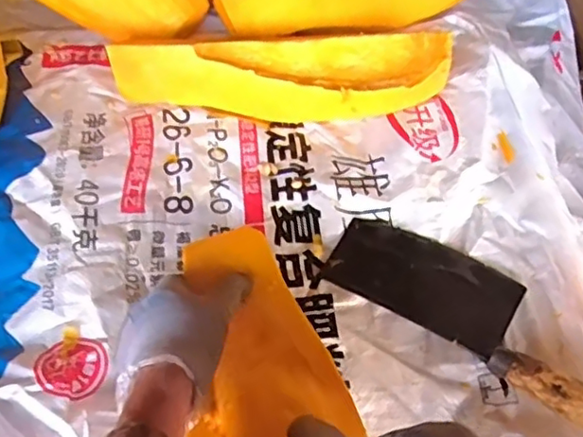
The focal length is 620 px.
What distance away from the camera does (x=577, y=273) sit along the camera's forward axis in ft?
1.862

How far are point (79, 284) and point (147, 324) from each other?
0.352 ft

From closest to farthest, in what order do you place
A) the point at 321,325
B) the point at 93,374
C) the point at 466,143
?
1. the point at 93,374
2. the point at 321,325
3. the point at 466,143

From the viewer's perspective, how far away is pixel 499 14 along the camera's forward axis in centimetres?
81.5

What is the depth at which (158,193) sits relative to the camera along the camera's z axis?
0.600 m

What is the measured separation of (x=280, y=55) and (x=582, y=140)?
1.165 ft

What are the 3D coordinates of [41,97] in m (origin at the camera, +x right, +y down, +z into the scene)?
(-0.266, -0.128, 0.657)

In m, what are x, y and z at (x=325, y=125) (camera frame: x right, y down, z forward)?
(0.037, -0.103, 0.676)

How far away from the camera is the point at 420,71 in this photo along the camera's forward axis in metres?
0.658

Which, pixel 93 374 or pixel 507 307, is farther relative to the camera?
pixel 507 307

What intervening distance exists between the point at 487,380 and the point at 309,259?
19.0 cm

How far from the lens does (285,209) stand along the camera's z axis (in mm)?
605

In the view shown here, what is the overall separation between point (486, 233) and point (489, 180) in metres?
0.062

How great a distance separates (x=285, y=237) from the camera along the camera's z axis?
1.943ft

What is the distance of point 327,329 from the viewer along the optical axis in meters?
0.544

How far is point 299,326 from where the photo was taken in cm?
48.7

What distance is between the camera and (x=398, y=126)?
658 mm

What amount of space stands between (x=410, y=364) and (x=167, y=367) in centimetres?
23.1

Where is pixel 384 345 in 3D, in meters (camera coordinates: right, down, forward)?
(0.083, 0.113, 0.545)

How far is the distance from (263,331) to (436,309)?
16.5cm

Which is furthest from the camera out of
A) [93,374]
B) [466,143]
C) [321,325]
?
[466,143]

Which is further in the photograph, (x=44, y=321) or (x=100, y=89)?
(x=100, y=89)
